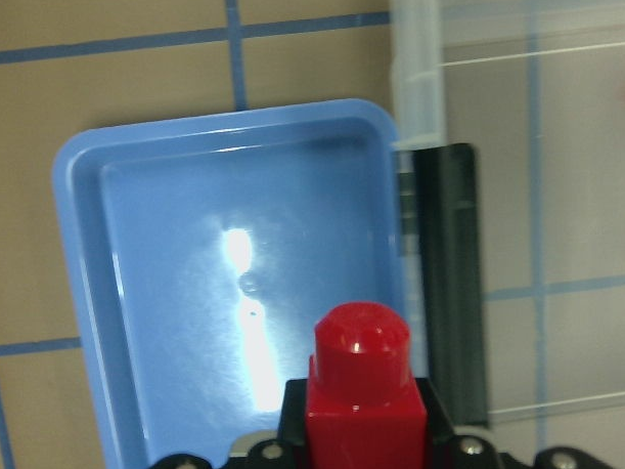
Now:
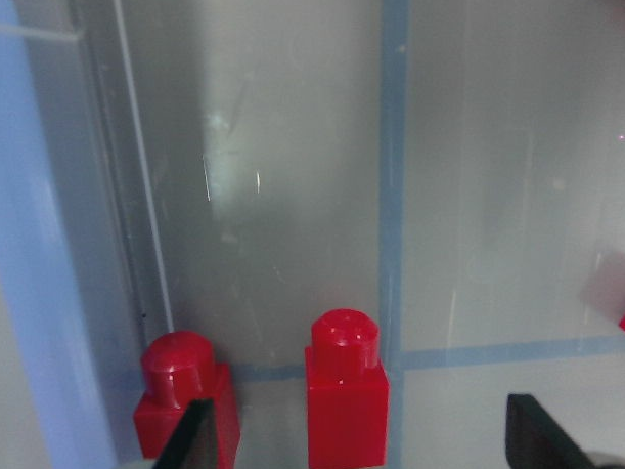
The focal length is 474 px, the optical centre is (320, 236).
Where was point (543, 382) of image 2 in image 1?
[623, 299]
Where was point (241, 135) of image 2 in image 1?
hidden
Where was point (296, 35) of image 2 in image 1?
[491, 132]
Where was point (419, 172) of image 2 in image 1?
[549, 189]
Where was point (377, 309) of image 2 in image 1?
[532, 260]
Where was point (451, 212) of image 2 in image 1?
[566, 208]
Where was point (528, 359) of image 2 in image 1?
[613, 286]
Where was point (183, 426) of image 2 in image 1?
on the gripper
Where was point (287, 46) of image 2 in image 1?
[488, 137]
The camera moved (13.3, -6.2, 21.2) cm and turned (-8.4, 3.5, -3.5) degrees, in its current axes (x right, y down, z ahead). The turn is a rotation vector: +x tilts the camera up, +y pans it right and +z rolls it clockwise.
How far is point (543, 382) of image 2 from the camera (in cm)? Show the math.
Same point in image 1: (623, 299)
Lens distortion: small
With the camera's turn undone = (623, 299) rotated by (8.4, -3.5, 3.5) degrees = (579, 245)
Disparity in y = 245 - 382 = -137 px
Pixels from centre = 245 - 236 = 9 px
Depth = (focal length * move down - pixels from centre * move ahead) / disparity = (474 * (-6.2) - 9 * 21.2) / (-137) = (-2938.8 - 190.8) / (-137) = -3129.6 / (-137) = 22.8 cm
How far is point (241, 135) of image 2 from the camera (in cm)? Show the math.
Same point in image 1: hidden, so can't triangulate
Depth: about 18.1 cm
